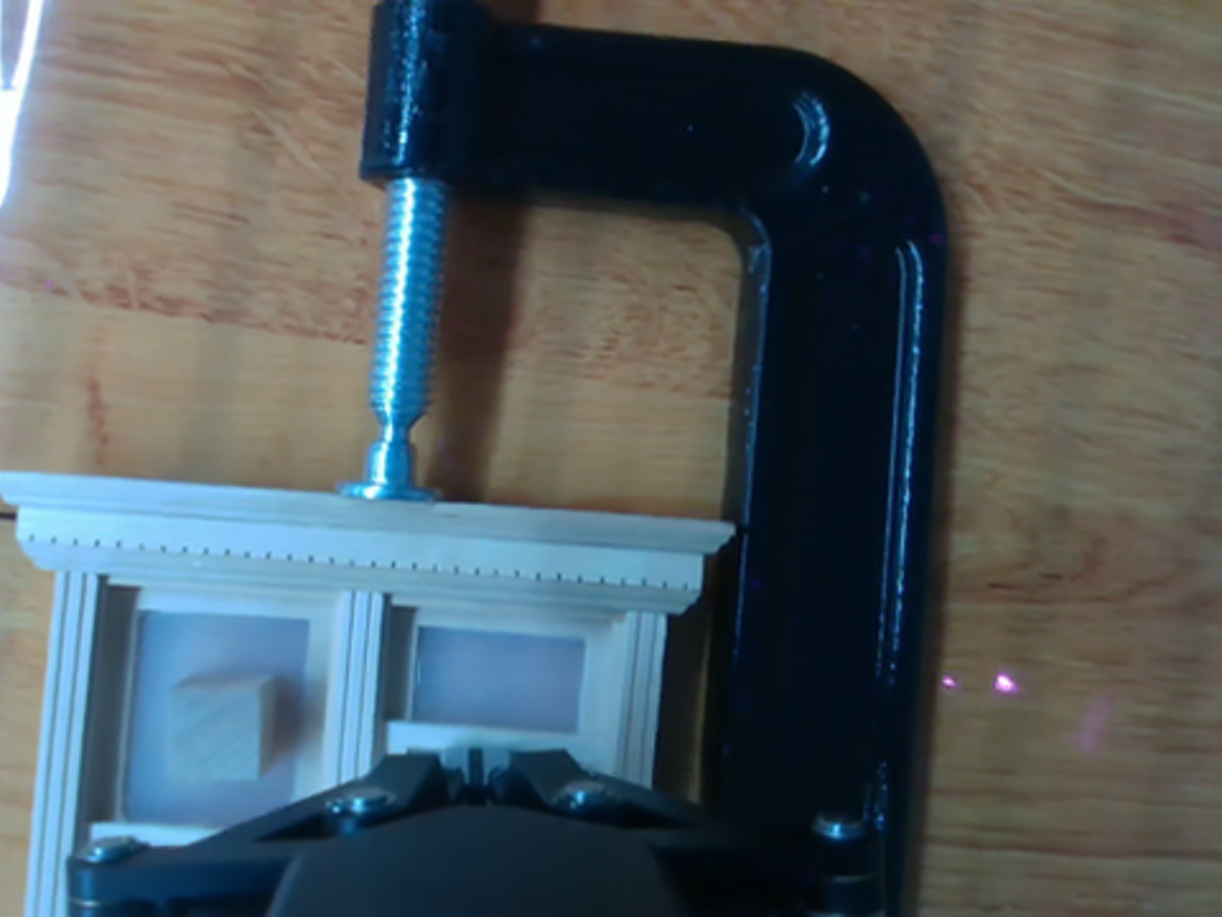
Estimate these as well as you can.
Down or up: in the picture, where is the small wooden knob compared with the clamp screw?

Down.

Horizontal position check: is the small wooden knob right or left of the clamp screw in the image?

Left.

Is the small wooden knob narrower than a width of 0.9 cm?

No.

